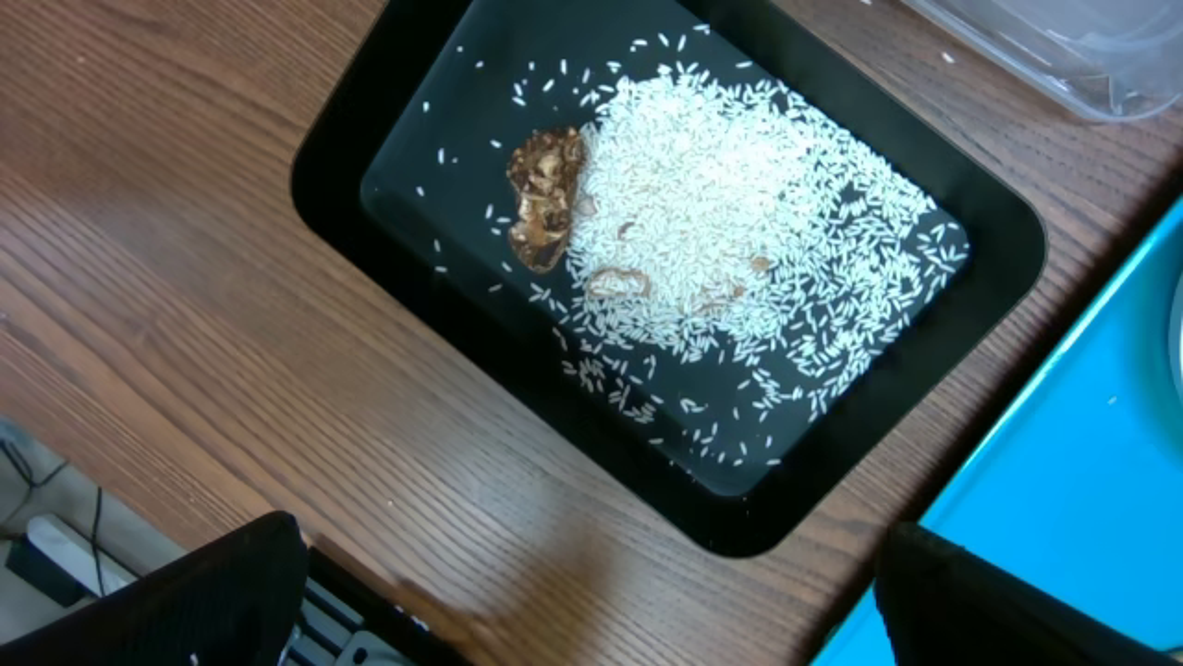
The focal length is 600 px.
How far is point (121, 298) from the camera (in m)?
0.336
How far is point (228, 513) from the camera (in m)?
0.348
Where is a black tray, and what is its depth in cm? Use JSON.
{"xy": [736, 507], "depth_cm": 28.9}
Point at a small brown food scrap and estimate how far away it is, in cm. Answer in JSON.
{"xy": [548, 160], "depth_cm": 25.4}
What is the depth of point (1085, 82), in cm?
23.5
